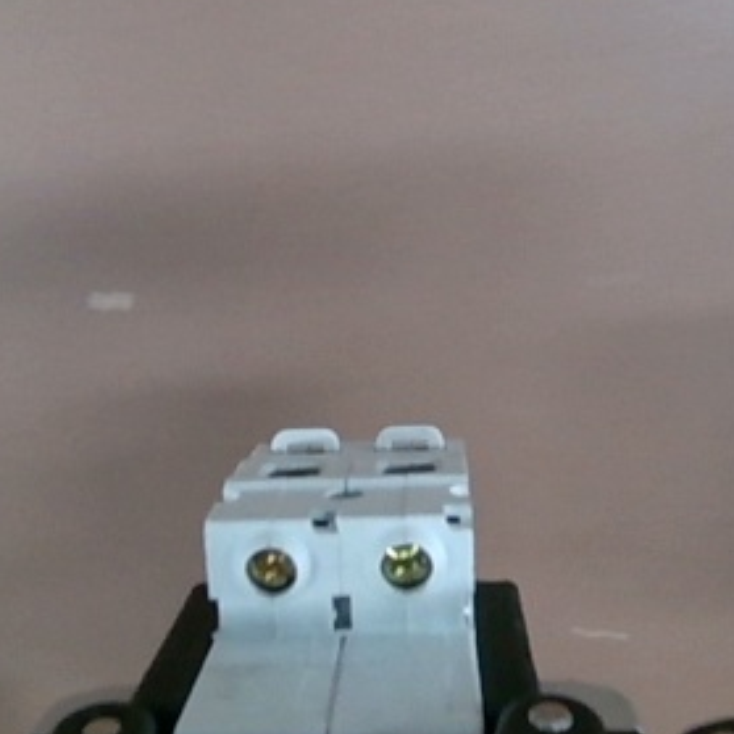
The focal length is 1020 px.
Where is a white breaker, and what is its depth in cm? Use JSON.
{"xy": [340, 543], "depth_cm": 13.4}
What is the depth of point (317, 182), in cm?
25.7
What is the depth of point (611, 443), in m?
0.264
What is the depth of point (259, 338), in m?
0.265
